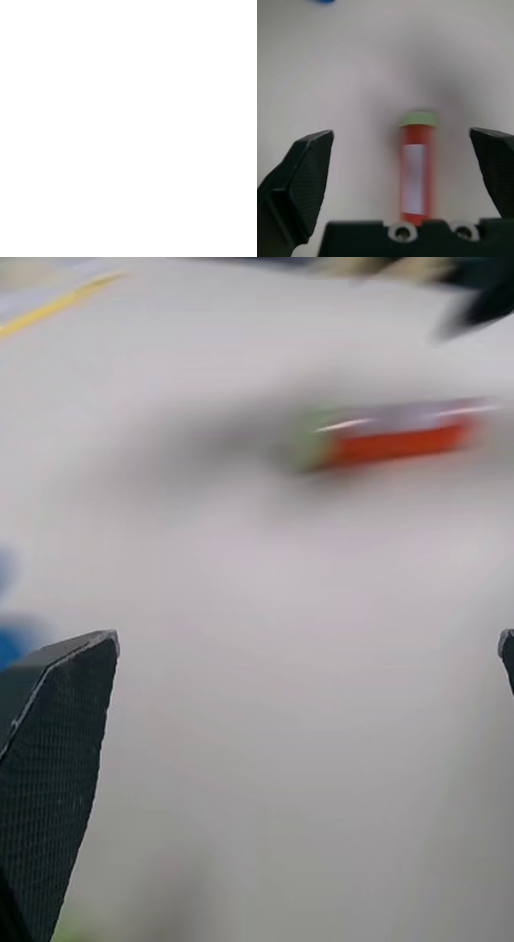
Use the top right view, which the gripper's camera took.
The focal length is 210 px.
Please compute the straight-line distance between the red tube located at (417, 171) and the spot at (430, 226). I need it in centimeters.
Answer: 12.0 centimeters
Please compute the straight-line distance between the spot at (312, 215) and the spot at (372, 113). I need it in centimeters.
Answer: 13.5 centimeters
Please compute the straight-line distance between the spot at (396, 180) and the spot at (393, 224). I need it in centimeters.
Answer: 13.1 centimeters
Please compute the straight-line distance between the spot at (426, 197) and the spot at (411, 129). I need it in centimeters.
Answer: 5.8 centimeters
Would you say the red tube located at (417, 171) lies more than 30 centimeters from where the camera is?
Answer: no
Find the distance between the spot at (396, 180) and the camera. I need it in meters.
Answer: 0.184 meters
